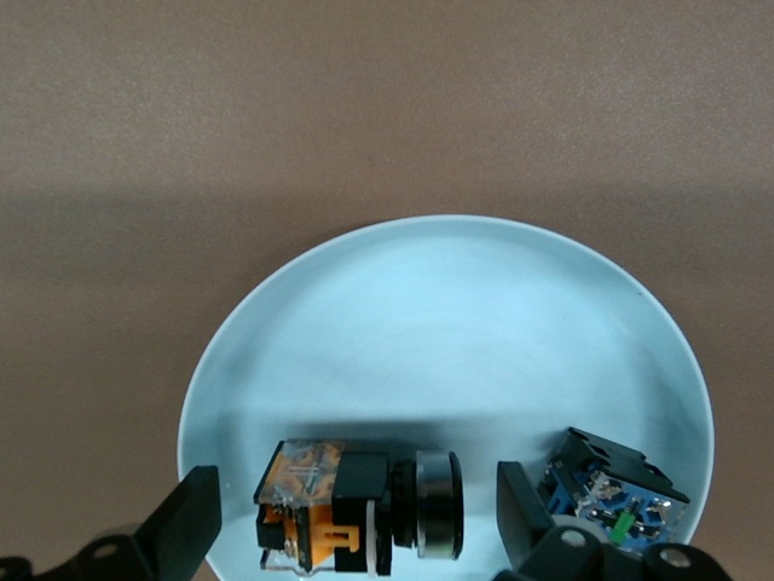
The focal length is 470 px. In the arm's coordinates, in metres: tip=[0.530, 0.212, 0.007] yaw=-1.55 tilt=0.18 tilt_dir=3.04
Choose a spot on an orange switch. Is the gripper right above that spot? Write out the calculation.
Orange switch: at (358, 506)
Going straight down, the gripper lands at: (361, 473)
Error right in the picture ≈ 0.001 m
Error up in the picture ≈ 0.002 m
Picture right, in the arm's axes = (cos(yaw), sin(yaw)) = (cos(-1.55), sin(-1.55)) = (0.021, -1.000)
Picture up, in the arm's axes = (-sin(yaw), cos(yaw)) = (1.000, 0.021)
Move = error right * picture right + error up * picture up = 0.001 * (0.021, -1.000) + 0.002 * (1.000, 0.021) = (0.002, -0.001) m
Goal = tip + move = (0.530, 0.212) + (0.002, -0.001) = (0.532, 0.211) m
Distance to move = sqrt(0.002^2 + (-0.001)^2) = 0.002 m
Lined up (within 0.02 m)? 0.002 < 0.02, so yes
